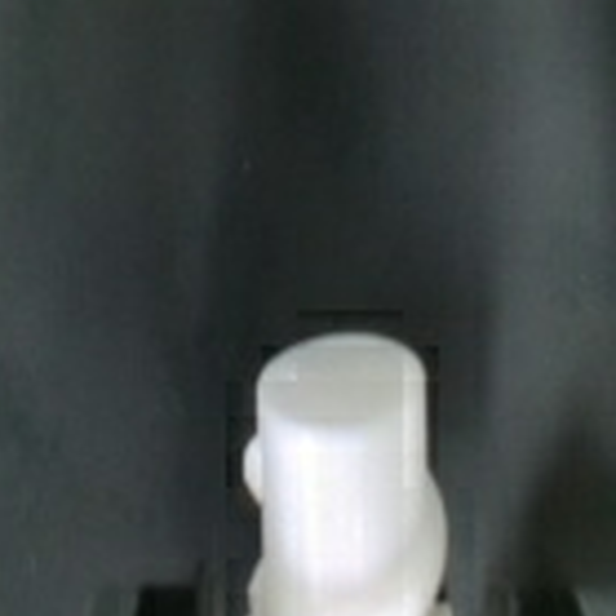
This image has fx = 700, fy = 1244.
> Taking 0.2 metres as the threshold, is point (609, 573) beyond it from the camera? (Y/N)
N
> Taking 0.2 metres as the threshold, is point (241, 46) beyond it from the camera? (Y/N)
N
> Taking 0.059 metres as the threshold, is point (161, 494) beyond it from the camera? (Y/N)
Y
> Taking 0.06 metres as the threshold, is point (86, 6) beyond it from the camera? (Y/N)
Y
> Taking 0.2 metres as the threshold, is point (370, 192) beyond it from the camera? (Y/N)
N
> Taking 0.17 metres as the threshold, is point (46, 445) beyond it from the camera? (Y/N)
N
